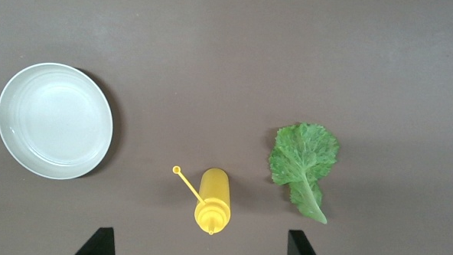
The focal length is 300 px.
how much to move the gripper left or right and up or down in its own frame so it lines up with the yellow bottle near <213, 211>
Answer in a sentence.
Go 1mm right and 72mm down.
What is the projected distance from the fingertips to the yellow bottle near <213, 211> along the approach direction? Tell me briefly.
Still 210mm.
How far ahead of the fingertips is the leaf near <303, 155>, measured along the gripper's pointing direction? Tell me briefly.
329mm forward.
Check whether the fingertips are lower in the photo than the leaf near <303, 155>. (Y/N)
Y.
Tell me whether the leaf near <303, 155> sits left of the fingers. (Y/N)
N
